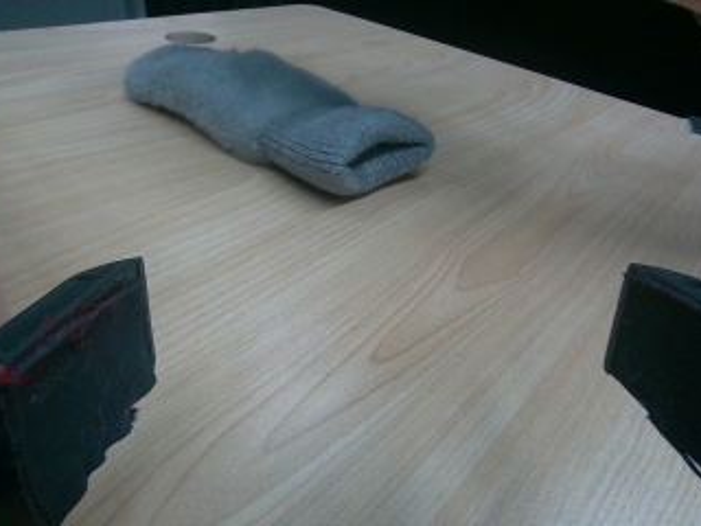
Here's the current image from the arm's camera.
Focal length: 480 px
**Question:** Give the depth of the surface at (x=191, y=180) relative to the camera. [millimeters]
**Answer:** 254

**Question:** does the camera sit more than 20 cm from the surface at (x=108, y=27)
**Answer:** yes

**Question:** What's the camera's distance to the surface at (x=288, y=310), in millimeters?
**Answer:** 185

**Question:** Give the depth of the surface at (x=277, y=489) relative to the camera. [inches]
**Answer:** 5.1

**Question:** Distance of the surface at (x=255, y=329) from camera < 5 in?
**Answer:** no

